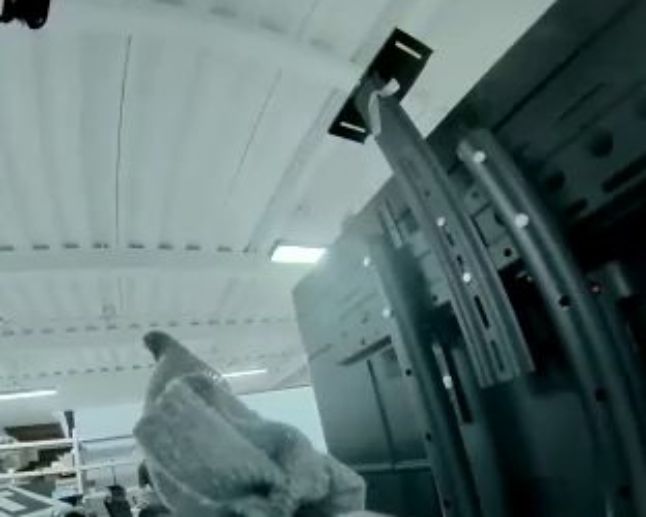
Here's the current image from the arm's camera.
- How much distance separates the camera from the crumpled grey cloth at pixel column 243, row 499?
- 0.08 m
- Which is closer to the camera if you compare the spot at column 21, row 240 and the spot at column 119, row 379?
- the spot at column 21, row 240
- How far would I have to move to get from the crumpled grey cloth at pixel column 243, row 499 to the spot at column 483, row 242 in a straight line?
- 0.40 m
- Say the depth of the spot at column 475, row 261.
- 0.39 m
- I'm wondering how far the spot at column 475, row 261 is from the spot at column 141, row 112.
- 1.78 m
